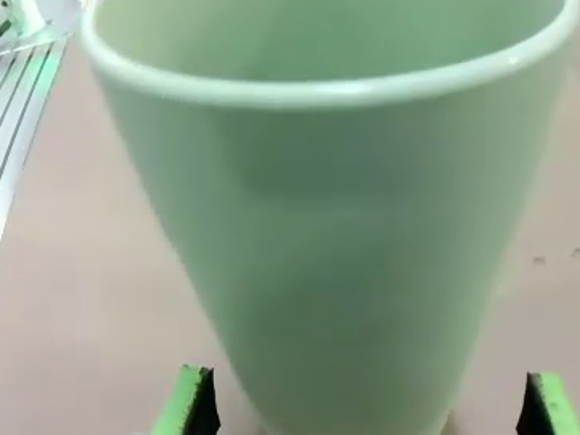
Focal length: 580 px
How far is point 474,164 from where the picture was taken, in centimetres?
7.8 centimetres
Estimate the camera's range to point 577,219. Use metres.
0.259 metres
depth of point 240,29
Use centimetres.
13.2 centimetres
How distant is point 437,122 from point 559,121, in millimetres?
288 millimetres
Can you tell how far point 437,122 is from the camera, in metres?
0.070 metres
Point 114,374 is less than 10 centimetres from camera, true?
No
